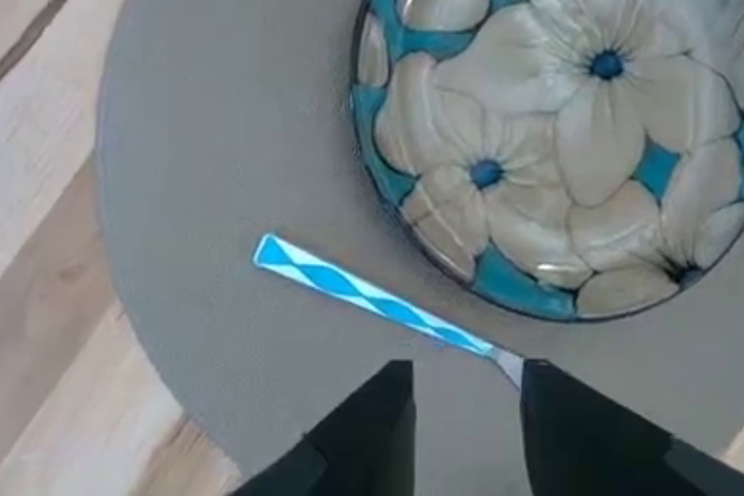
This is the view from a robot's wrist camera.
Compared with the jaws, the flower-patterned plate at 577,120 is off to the right.
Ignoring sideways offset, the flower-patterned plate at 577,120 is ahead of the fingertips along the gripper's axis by 21.9 centimetres.
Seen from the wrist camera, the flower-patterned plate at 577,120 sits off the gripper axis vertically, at 2.7 centimetres up.
